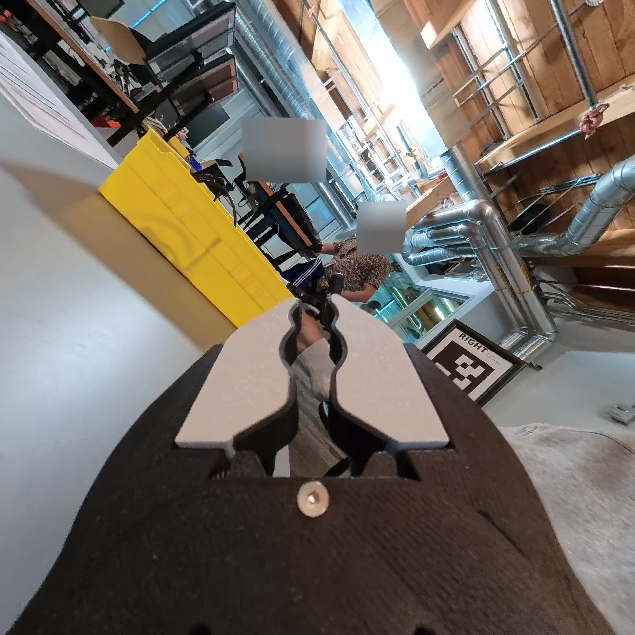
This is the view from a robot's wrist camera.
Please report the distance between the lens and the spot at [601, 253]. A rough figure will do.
That's 240 cm.

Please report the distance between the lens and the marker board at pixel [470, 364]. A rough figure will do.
That's 84 cm.

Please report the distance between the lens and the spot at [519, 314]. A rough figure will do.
That's 289 cm.

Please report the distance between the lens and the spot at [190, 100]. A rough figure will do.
That's 116 cm.

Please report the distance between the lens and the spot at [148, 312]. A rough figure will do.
That's 24 cm.

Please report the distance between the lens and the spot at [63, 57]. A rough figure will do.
That's 166 cm.

